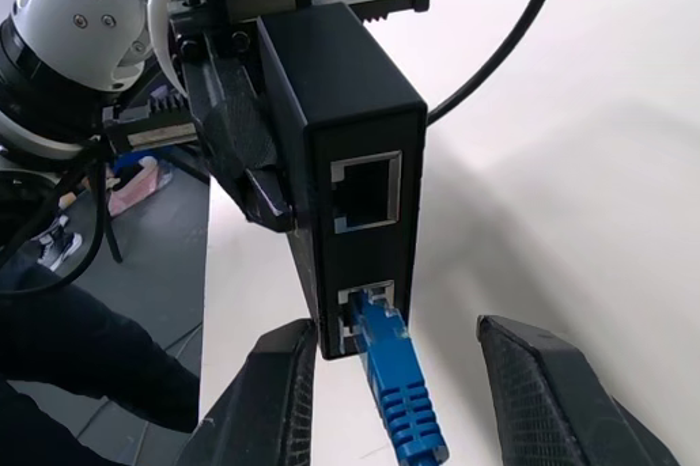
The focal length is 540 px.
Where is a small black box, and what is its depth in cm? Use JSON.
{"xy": [348, 165], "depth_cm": 9.2}
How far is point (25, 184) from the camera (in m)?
0.258
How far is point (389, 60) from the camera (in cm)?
9.9
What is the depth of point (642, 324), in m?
0.194
